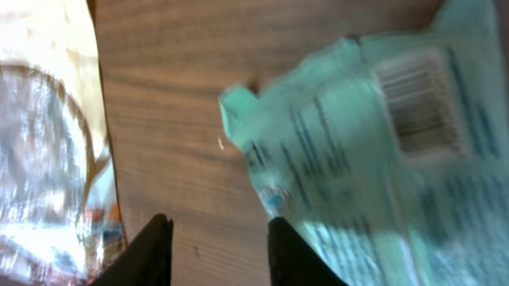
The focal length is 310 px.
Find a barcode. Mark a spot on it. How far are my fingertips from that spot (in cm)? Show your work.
Where the fingertips would meet: at (227, 231), depth ≈ 9.5 cm
Barcode: at (414, 83), depth ≈ 8.1 cm
Forward = object depth - fingertip depth = 8.1 - 9.5 = -1.4 cm
Right of the fingertips ≈ 4.9 cm
Down from the fingertips ≈ -4.4 cm
Total distance = √(forward² + right² + down²) = √((-1.4)² + 4.9² + (-4.4)²) = 6.7 cm
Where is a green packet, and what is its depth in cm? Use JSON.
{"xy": [374, 140], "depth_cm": 8.8}
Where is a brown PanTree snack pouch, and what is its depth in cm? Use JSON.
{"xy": [23, 194], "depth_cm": 17.9}
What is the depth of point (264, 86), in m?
0.121
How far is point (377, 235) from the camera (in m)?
0.093
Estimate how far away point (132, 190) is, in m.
0.176
